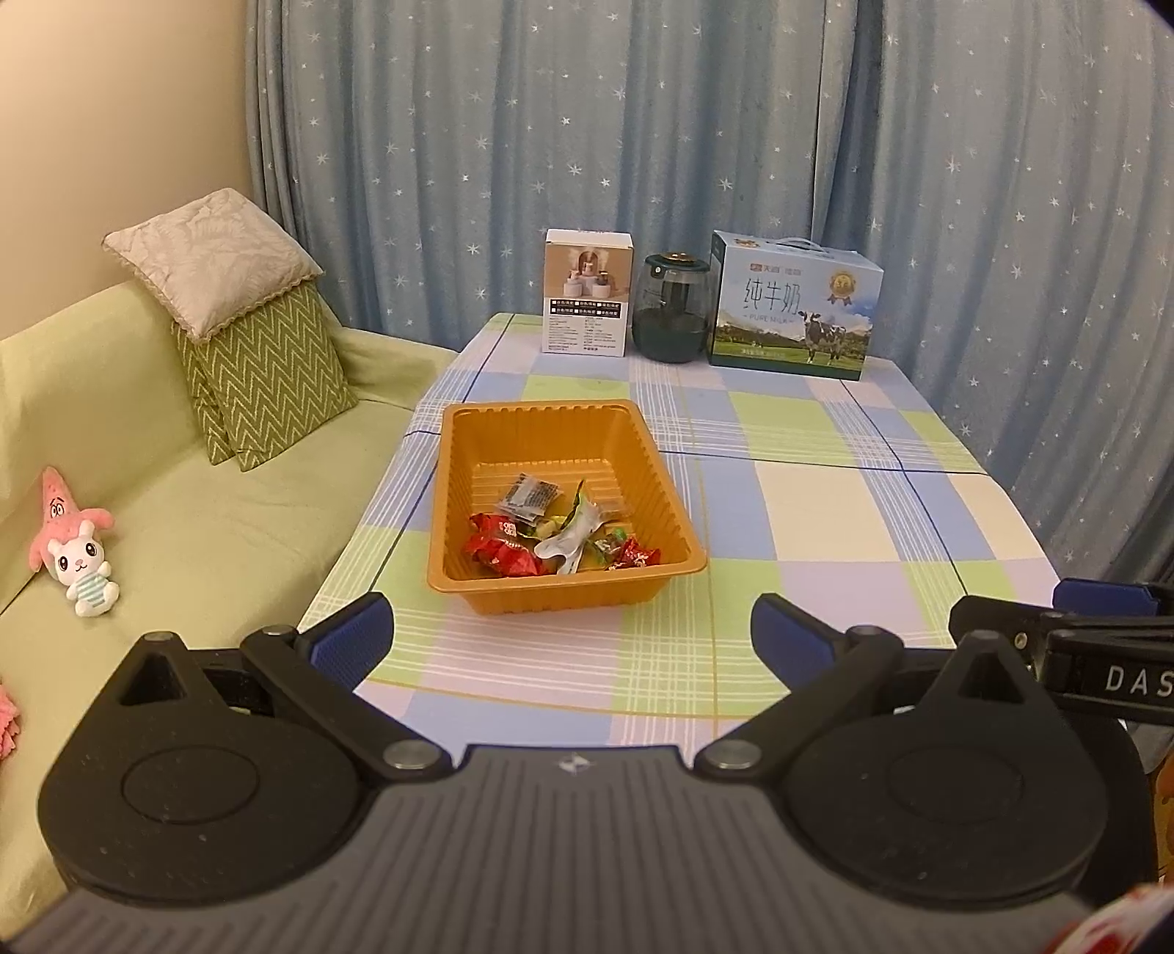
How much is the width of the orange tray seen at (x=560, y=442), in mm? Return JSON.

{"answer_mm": 213}

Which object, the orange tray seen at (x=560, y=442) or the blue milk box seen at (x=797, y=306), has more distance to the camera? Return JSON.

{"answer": "blue milk box"}

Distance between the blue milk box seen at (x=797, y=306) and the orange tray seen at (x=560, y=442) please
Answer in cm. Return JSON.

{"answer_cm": 47.1}

